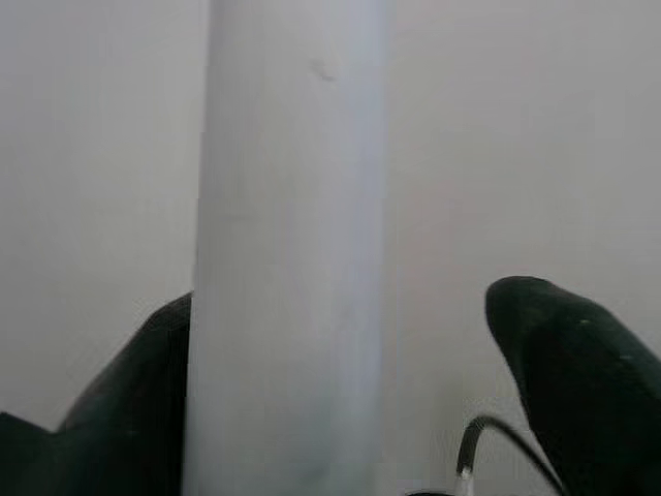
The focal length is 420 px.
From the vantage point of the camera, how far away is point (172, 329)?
0.07 meters

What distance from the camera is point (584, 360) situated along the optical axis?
0.07 metres

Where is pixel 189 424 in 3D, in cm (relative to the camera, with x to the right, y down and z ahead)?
(-2.3, 2.7, 6.5)

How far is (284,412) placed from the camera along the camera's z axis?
0.06 meters

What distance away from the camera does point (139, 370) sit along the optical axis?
65 mm

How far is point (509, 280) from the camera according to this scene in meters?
0.10

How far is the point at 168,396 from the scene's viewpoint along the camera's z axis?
0.07 metres

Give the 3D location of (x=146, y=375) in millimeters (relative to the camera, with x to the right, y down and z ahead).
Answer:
(-29, 20, 65)

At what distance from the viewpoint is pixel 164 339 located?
0.07 metres

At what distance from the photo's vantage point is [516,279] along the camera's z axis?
0.09m

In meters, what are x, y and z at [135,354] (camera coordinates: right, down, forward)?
(-0.032, 0.017, 0.068)

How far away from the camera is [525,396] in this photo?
3.12 inches
